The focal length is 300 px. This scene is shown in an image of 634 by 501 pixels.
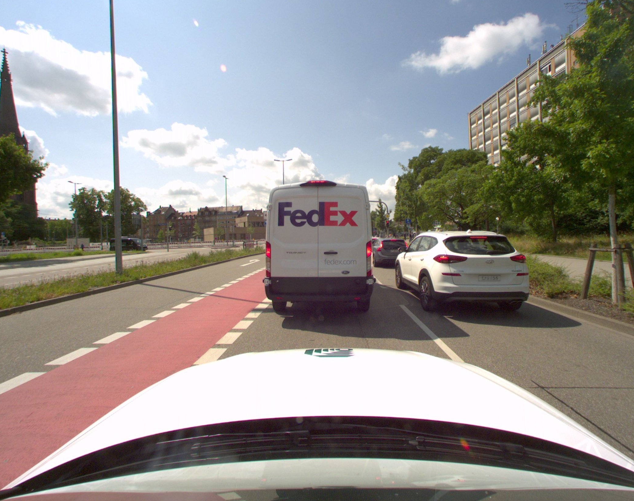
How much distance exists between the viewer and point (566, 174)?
5.92 metres

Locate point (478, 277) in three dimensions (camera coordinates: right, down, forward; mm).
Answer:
(2948, 474, 5348)

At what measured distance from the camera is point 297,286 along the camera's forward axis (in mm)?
5336

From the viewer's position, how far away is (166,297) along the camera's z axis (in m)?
7.79

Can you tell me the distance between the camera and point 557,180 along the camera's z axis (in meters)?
6.07

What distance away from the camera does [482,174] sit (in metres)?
30.1

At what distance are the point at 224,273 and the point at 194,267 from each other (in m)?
2.52

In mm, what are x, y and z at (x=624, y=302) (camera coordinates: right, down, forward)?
(5134, 845, 4845)

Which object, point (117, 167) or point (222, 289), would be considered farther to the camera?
point (117, 167)

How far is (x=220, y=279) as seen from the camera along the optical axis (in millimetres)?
11135

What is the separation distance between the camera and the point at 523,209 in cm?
1679

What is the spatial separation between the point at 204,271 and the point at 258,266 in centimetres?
283

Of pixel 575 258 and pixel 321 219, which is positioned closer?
pixel 321 219

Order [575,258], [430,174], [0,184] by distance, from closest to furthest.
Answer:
[575,258]
[0,184]
[430,174]

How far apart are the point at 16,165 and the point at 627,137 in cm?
3510

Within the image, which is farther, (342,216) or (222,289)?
(222,289)

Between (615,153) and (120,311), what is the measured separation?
9.79 metres

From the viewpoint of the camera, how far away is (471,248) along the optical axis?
633 cm

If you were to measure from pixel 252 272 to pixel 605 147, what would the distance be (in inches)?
457

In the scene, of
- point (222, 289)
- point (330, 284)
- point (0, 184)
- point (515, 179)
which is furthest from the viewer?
point (0, 184)

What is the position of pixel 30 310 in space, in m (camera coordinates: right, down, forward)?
(-6.13, 1.26, 6.58)

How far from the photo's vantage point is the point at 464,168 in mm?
30821

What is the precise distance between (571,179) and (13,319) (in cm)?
1132
